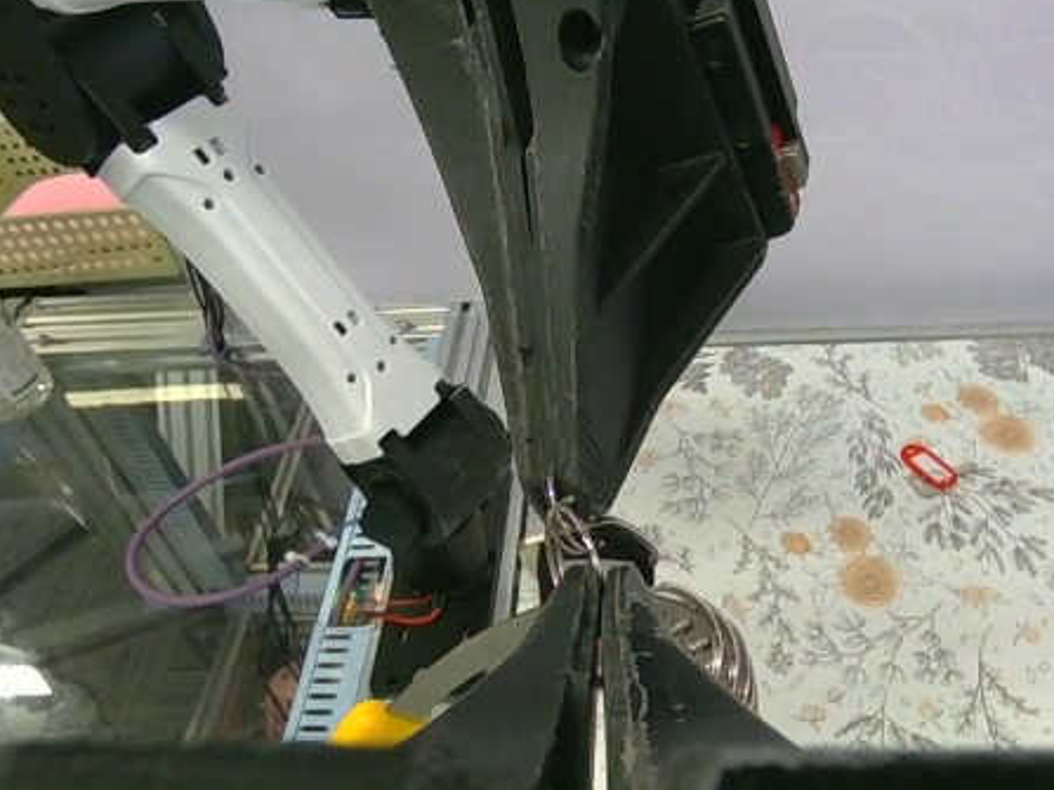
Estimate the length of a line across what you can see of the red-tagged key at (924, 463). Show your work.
Physical size ≈ 4.6 cm
Opposite edges: (904, 447), (953, 486)
Apparent size = √((953 - 904)² + (486 - 447)²) = 63 px
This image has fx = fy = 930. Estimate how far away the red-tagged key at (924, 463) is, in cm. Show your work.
Distance from the camera = focal length · physical size / apparent size = 930 · 4.6 / 63 = 67.9 cm
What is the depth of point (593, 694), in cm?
9.7
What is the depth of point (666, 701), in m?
0.089
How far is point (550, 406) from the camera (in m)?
0.161
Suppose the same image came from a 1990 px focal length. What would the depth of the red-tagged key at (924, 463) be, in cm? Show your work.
Distance from the camera = focal length · physical size / apparent size = 1990 · 4.6 / 63 = 145.3 cm
